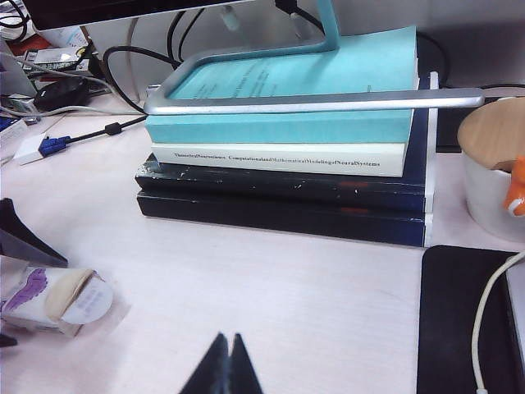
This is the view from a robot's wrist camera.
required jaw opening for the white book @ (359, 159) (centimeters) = 2.4
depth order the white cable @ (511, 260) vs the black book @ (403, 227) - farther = black book
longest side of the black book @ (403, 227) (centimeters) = 28.9
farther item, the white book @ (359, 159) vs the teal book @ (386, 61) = teal book
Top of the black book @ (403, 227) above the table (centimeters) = 2.9
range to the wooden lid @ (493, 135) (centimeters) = 27.8
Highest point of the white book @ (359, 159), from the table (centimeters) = 7.0
